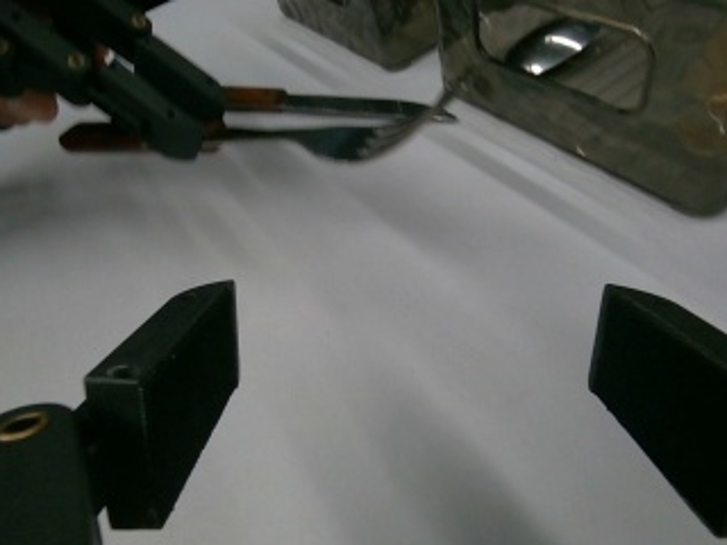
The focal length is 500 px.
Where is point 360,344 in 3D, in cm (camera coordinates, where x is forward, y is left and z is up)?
(18.2, 0.1, -2.6)

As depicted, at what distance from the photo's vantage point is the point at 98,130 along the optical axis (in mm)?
222

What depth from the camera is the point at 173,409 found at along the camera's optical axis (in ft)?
0.230

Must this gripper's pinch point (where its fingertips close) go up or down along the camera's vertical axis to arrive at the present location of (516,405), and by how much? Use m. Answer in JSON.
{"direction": "down", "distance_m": 0.035}

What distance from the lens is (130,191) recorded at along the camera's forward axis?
279 millimetres

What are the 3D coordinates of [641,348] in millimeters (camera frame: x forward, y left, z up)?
(84, -48, -13)

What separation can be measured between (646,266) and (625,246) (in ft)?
0.036

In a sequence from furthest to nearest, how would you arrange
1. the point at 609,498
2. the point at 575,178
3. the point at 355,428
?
the point at 575,178 → the point at 355,428 → the point at 609,498

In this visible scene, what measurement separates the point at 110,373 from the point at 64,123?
0.358 metres

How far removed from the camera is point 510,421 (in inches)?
5.98

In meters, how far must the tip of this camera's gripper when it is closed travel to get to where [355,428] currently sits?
0.068

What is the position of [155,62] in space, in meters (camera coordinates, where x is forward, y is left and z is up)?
(0.192, 0.081, 0.082)

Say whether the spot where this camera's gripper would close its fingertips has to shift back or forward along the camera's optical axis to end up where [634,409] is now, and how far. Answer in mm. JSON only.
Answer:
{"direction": "back", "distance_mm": 26}

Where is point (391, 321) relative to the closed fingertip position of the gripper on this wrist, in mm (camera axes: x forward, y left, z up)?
(72, -1, -12)

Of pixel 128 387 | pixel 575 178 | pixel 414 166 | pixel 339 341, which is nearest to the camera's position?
pixel 128 387

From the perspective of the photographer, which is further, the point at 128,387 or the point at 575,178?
the point at 575,178

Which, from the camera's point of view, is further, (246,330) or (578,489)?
(246,330)

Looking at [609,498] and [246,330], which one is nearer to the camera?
[609,498]

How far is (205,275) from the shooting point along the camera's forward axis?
22.3 centimetres

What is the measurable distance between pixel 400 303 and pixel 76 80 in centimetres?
14.1

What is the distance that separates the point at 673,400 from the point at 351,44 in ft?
0.969

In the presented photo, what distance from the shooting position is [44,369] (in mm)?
211

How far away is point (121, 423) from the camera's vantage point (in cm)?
6.3

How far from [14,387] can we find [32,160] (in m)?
0.187

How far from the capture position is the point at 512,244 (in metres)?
0.194

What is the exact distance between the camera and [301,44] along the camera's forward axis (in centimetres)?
34.4

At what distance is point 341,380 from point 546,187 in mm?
118
